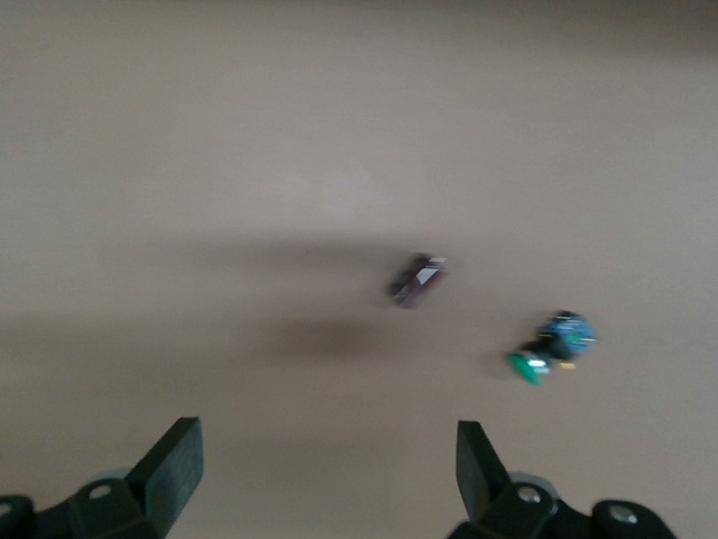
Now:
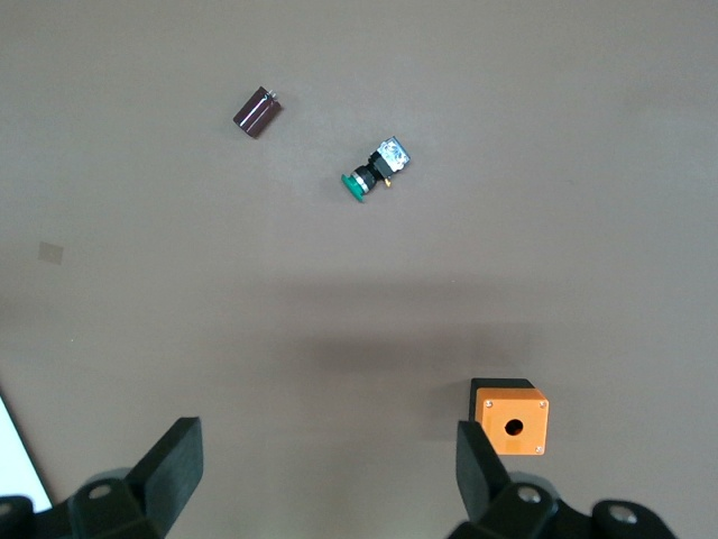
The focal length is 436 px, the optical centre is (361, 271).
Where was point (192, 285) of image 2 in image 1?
[319, 473]
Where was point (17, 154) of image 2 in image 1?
[111, 318]
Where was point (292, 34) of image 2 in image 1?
[462, 189]
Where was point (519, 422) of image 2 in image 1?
out of view
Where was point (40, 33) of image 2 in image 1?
[155, 177]
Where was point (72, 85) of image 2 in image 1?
[188, 239]
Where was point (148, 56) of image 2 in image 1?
[286, 208]
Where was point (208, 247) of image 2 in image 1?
[342, 430]
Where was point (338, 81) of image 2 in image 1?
[511, 245]
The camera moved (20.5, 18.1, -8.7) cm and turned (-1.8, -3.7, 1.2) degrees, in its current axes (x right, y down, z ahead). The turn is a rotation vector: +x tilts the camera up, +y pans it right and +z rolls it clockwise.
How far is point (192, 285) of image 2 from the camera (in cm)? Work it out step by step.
Match in image 1: (319, 473)
Lens distortion: small
With the camera's turn undone = (319, 473) rotated by (1.8, 3.7, -1.2) degrees = (352, 456)
Disparity in y = 456 − 285 = 171 px
Pixels from centre = 456 − 271 = 185 px
Depth = (focal length × move down − pixels from centre × move ahead) / disparity = (436 × 18.1 − 185 × (-8.7)) / 171 = (7891.6 − (-1609.5)) / 171 = 9501.1 / 171 = 55.6 cm
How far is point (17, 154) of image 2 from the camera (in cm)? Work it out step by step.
Match in image 1: (111, 318)
Lens distortion: small
With the camera's turn undone = (111, 318) rotated by (1.8, 3.7, -1.2) degrees = (149, 308)
Disparity in y = 308 − 154 = 154 px
Pixels from centre = 308 − 271 = 37 px
Depth = (focal length × move down − pixels from centre × move ahead) / disparity = (436 × 18.1 − 37 × (-8.7)) / 154 = (7891.6 − (-321.9)) / 154 = 8213.5 / 154 = 53.3 cm
